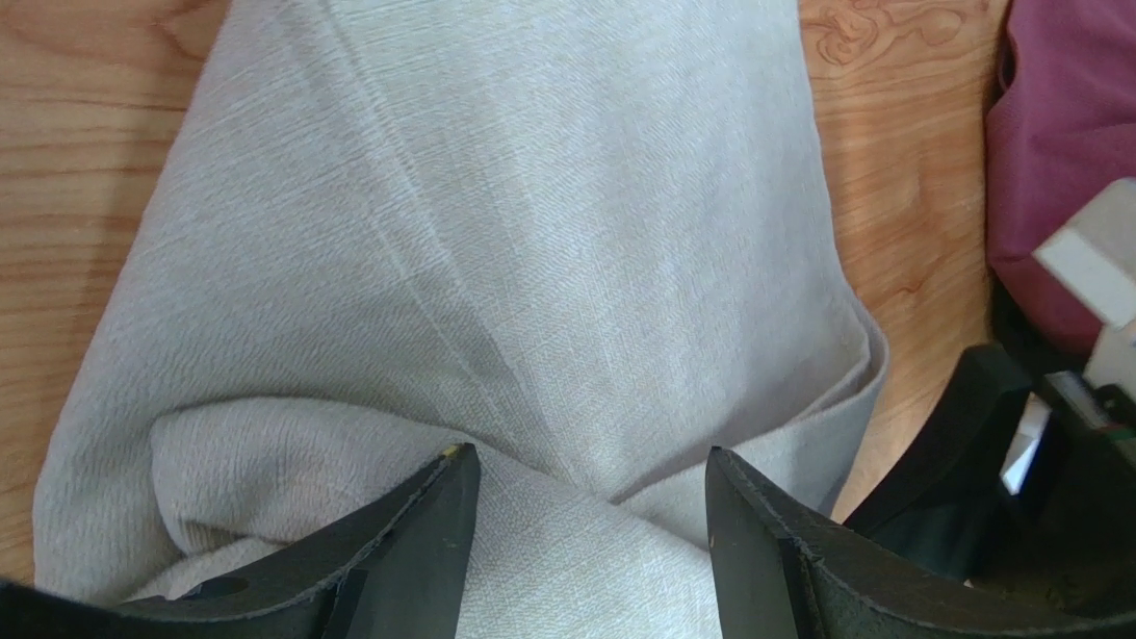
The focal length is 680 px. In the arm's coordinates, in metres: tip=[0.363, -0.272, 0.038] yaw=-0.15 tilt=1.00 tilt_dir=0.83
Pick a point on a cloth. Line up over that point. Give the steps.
Cloth: at (483, 246)
Where the gripper would land: (520, 448)
Offset right in the image ≈ -0.010 m
Offset up in the image ≈ 0.049 m
Image right, in the arm's axes = (cos(yaw), sin(yaw)) = (cos(-0.15), sin(-0.15)) = (0.989, -0.149)
Image up, in the arm's axes = (-sin(yaw), cos(yaw)) = (0.149, 0.989)
Move = offset right * image right + offset up * image up = -0.010 * (0.989, -0.149) + 0.049 * (0.149, 0.989) = (-0.003, 0.050) m
Goal = tip + move = (0.363, -0.272) + (-0.003, 0.050) = (0.360, -0.222) m
Distance to move = sqrt((-0.003)^2 + 0.050^2) = 0.050 m
Lined up to begin with (within 0.02 m)? 0.050 >= 0.02, so no
